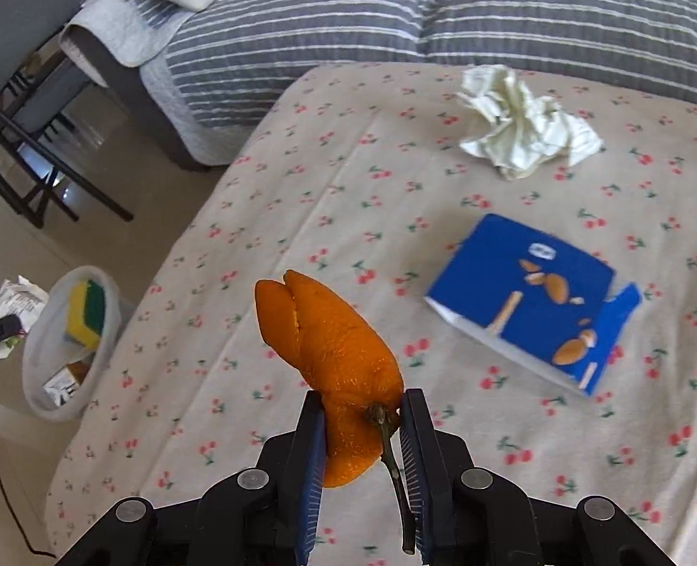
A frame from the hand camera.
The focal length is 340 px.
Compute the depth of the sofa at (473,8) in camera coordinates. A rough figure will do. Say it as you would aloud.
Three hundred thirteen millimetres
Now determine: the crumpled white paper or pixel (275,117), which is farther from the camera?
Pixel (275,117)
How far is pixel (461,38) away from pixel (599,434)? A rough figure will do. Say it as you would aloud.
Three hundred fifty-six millimetres
Point to the flattened blue carton.
(533,301)
Camera-to-orange peel range? A rough figure will do. Say it as you would aloud.
One hundred seven millimetres
